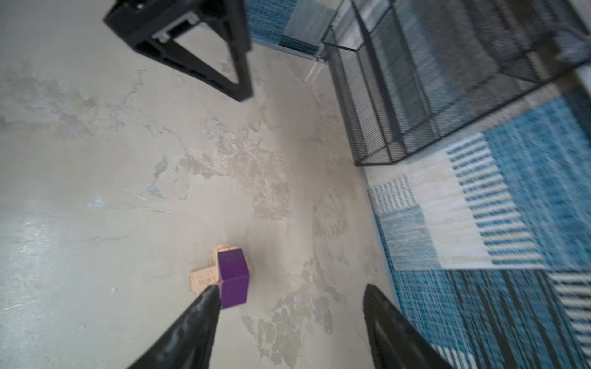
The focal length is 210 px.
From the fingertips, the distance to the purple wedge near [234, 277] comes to 14.5 cm.
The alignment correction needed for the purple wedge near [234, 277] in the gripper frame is 5.9 cm to the left and 9.5 cm down.
